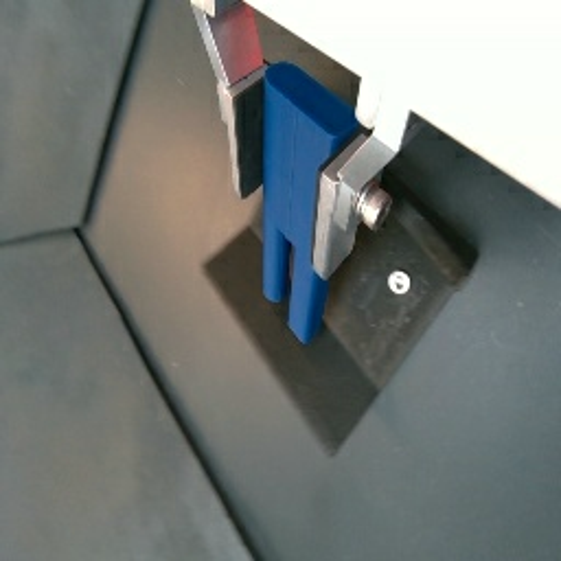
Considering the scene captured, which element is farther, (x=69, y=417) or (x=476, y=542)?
(x=69, y=417)

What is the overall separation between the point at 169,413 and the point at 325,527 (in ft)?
0.48

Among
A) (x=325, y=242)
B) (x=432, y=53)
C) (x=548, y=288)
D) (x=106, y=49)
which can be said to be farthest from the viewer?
(x=106, y=49)

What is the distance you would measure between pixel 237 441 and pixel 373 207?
0.695 ft

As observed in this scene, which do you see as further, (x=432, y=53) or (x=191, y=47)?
(x=191, y=47)

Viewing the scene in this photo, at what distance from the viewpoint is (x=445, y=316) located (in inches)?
7.20

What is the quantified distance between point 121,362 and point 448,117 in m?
0.31

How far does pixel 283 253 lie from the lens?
175 mm

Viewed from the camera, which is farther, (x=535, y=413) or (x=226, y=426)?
(x=226, y=426)

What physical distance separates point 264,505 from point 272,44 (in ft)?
0.82

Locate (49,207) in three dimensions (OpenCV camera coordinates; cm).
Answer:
(-22.9, -5.6, 34.6)

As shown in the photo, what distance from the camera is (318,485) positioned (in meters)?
0.23

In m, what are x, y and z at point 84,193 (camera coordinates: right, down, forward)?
(-0.191, -0.066, 0.342)

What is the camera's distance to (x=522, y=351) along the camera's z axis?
166 mm

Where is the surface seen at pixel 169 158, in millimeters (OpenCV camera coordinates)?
(-87, -77, 287)

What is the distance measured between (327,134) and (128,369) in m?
0.27

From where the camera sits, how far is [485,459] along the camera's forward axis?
7.00 inches

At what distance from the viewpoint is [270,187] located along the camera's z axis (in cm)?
15.2

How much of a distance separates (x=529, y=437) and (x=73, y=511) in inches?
12.42

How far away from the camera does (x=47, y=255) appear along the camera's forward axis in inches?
14.05

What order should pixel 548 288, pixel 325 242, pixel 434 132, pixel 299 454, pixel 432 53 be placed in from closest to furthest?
pixel 432 53 < pixel 325 242 < pixel 548 288 < pixel 434 132 < pixel 299 454

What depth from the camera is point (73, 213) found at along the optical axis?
0.35 m

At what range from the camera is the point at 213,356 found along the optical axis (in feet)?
0.91
